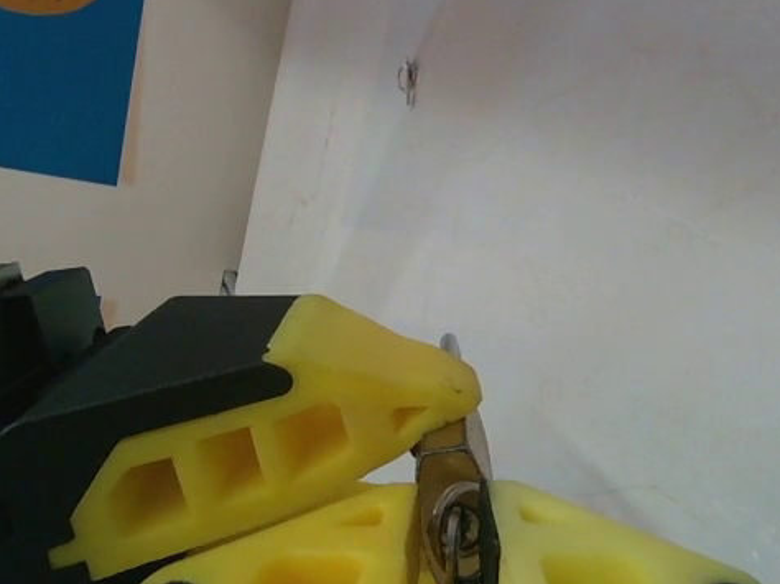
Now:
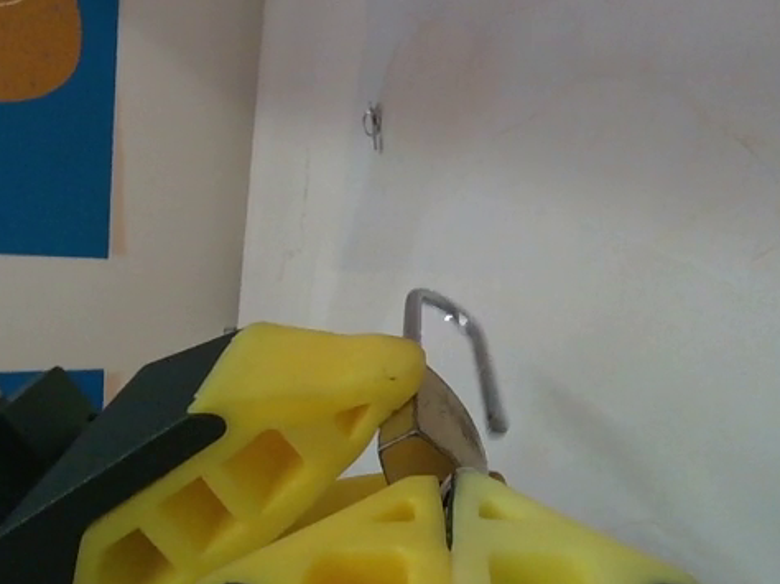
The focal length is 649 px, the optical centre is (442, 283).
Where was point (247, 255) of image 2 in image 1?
[256, 200]
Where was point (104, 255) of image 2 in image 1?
[113, 182]
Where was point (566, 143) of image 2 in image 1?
[610, 116]
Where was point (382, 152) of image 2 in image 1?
[414, 108]
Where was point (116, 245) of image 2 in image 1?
[125, 174]
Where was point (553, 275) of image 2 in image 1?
[581, 244]
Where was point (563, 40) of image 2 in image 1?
[620, 13]
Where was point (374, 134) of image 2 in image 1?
[408, 89]
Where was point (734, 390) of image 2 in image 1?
[752, 368]
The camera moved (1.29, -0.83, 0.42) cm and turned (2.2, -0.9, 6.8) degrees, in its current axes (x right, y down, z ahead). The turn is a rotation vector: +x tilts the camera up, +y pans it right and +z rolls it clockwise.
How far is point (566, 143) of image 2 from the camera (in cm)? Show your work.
Match in image 1: (610, 116)
Lens distortion: small
Corrected for the turn = (610, 116) rotated by (-2.2, 0.9, -6.8) degrees = (600, 123)
Parallax in x = 600 − 566 = 34 px
Pixels from centre = 600 − 442 = 158 px
Depth = (focal length × move right − pixels from centre × move ahead) ÷ parallax = (649 × 1.29 − 158 × 0.42) ÷ 34 = (837.21 − 66.36) ÷ 34 = 770.85 ÷ 34 = 22.7 cm
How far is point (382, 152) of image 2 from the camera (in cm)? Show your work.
Match in image 1: (414, 108)
Lens distortion: small
Corrected for the turn = (414, 108) rotated by (-2.2, 0.9, -6.8) degrees = (406, 138)
Parallax in x = 406 − 382 = 24 px
Pixels from centre = 406 − 442 = -36 px
Depth = (focal length × move right − pixels from centre × move ahead) ÷ parallax = (649 × 1.29 − (-36) × 0.42) ÷ 24 = (837.21 − (-15.12)) ÷ 24 = 852.33 ÷ 24 = 35.5 cm
